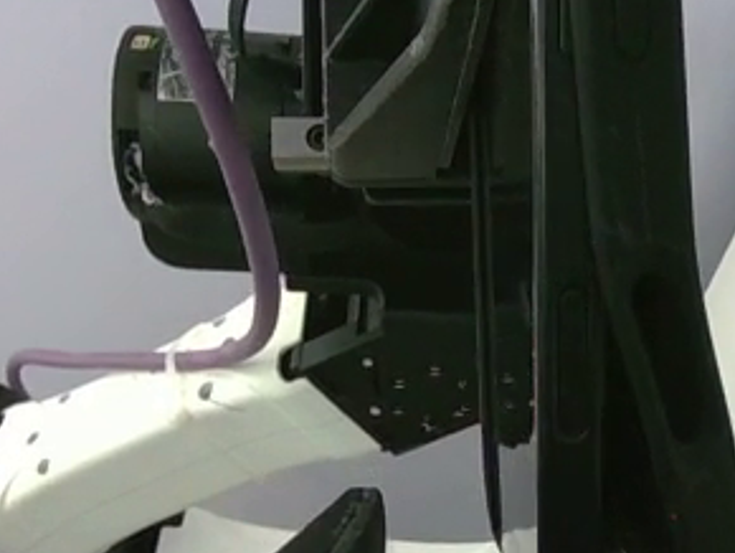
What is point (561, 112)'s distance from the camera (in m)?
0.112

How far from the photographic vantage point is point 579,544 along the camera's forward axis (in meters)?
0.117

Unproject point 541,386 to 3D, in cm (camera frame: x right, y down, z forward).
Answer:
(2.0, 1.3, 11.5)

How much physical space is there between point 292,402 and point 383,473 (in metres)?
0.485

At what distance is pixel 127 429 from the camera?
15.55 inches

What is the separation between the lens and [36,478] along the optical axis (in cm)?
41.2

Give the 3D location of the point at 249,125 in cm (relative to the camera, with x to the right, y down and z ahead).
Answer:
(-3.1, -4.1, 28.7)

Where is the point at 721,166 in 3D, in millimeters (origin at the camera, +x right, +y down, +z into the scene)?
(271, -85, 750)

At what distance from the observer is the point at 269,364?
1.168 feet

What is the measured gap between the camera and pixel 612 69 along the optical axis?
0.360 feet

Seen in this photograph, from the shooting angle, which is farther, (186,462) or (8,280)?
(8,280)

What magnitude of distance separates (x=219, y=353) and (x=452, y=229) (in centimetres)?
11.0

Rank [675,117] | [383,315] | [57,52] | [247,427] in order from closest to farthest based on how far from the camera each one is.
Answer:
[675,117]
[383,315]
[247,427]
[57,52]

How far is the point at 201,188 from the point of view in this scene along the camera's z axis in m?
0.295

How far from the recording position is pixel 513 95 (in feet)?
0.456

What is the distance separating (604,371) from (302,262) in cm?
21.1

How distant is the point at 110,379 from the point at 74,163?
31.3 cm

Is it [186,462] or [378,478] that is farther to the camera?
[378,478]

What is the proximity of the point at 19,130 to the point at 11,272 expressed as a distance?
0.323ft

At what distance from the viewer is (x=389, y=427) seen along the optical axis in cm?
35.0

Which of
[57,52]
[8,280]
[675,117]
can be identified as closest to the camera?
[675,117]

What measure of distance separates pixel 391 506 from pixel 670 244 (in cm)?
74.8
